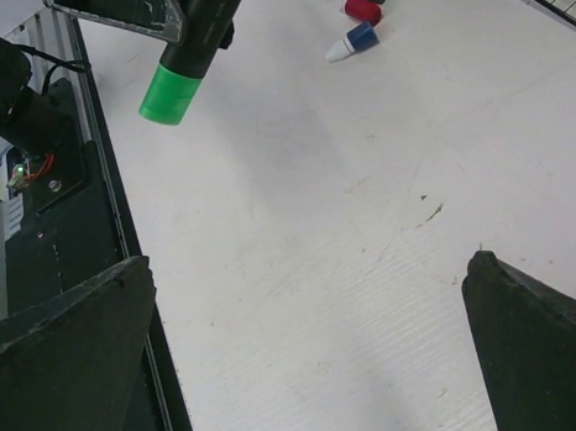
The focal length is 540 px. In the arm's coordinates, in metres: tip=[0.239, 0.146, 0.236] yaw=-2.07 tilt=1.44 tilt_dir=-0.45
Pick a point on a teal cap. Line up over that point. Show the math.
Teal cap: pixel (172, 88)
Going straight down, the gripper lands at: (448, 409)
Error right in the image ≈ -0.096 m
Error up in the image ≈ 0.138 m
Image right, in the arm's axes = (cos(yaw), sin(yaw)) = (cos(-2.07), sin(-2.07)) = (-0.479, -0.878)
Image up, in the arm's axes = (-sin(yaw), cos(yaw)) = (0.878, -0.479)
Move = error right × image right + error up × image up = -0.096 × (-0.479, -0.878) + 0.138 × (0.878, -0.479) = (0.167, 0.018) m
New position = tip + move = (0.239, 0.146) + (0.167, 0.018) = (0.406, 0.164) m
Distance to move = √(0.167² + 0.018²) = 0.168 m
Lined up to begin with (within 0.02 m)? 0.168 ≥ 0.02, so no
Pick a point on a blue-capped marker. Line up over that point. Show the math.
Blue-capped marker: pixel (357, 41)
Going straight down, the gripper lands at: (448, 409)
Error right in the image ≈ -0.037 m
Error up in the image ≈ 0.322 m
Image right, in the arm's axes = (cos(yaw), sin(yaw)) = (cos(-2.07), sin(-2.07)) = (-0.479, -0.878)
Image up, in the arm's axes = (-sin(yaw), cos(yaw)) = (0.878, -0.479)
Move = error right × image right + error up × image up = -0.037 × (-0.479, -0.878) + 0.322 × (0.878, -0.479) = (0.300, -0.122) m
New position = tip + move = (0.239, 0.146) + (0.300, -0.122) = (0.539, 0.024) m
Distance to move = √(0.300² + (-0.122)²) = 0.324 m
Lined up to begin with (within 0.02 m)? 0.324 ≥ 0.02, so no
